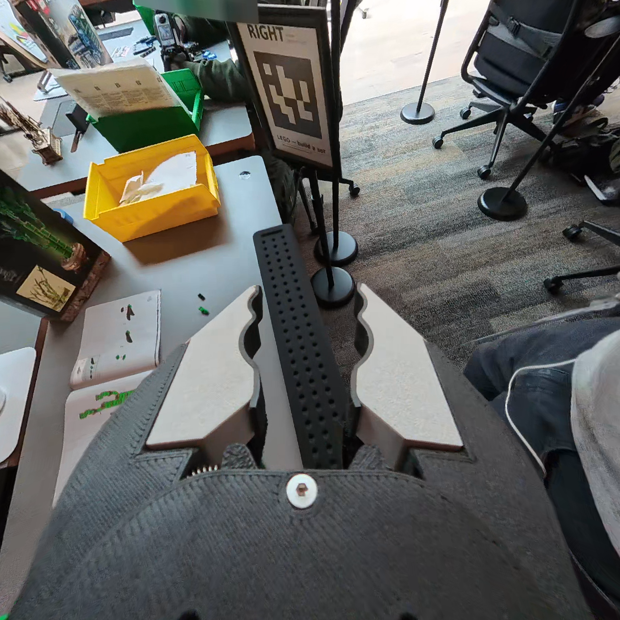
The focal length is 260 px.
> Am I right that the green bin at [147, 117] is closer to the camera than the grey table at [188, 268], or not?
No.
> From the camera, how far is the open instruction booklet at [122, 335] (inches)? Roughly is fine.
Depth: 22 inches.
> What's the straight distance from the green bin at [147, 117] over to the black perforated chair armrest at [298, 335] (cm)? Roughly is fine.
About 79 centimetres apart.
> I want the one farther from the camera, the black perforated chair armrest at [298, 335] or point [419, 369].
the black perforated chair armrest at [298, 335]
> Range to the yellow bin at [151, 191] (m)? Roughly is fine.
Depth: 0.65 metres.
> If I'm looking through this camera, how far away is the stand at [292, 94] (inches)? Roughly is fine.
The camera is 22 inches from the stand at [292, 94].
